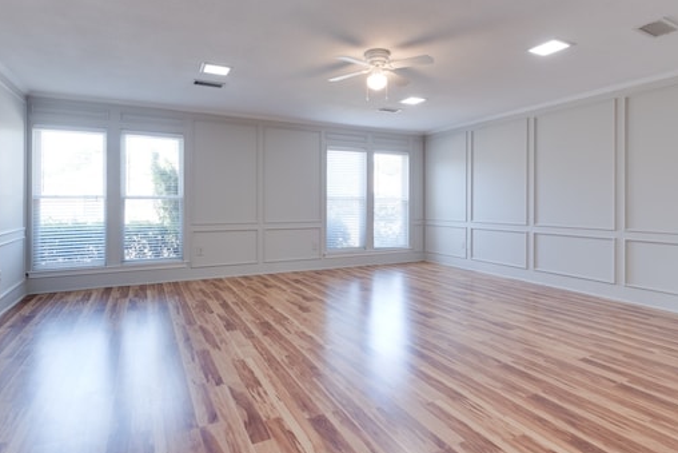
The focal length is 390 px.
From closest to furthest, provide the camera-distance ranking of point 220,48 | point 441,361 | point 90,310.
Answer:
point 441,361
point 220,48
point 90,310

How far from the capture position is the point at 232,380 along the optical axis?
106 inches

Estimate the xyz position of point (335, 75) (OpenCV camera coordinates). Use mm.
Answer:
(-41, -1725, 4383)

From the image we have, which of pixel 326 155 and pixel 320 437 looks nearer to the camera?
pixel 320 437

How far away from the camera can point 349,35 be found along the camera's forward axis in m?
3.29

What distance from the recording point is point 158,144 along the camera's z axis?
5.88m

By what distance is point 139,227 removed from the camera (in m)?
5.81

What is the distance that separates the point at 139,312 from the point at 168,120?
9.92 ft

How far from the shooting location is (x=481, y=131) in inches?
273

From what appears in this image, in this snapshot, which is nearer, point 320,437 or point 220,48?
point 320,437

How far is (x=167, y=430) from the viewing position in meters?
2.09

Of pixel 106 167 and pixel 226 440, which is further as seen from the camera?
pixel 106 167

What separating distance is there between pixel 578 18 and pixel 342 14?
6.01 ft

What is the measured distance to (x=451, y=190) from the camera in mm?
7633

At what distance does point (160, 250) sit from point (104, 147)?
5.54ft

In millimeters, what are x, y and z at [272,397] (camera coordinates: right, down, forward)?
(-414, 1061, 2458)

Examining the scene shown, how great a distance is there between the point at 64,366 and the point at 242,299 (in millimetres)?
2174

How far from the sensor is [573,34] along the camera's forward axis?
328cm

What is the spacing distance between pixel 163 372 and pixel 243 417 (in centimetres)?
93

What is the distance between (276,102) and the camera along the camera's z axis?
5603 millimetres

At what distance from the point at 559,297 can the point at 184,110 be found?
19.6 feet

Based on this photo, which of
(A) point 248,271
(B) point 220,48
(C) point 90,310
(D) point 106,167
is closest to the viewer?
(B) point 220,48

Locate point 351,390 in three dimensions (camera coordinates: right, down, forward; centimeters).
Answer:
(8, 106, 256)
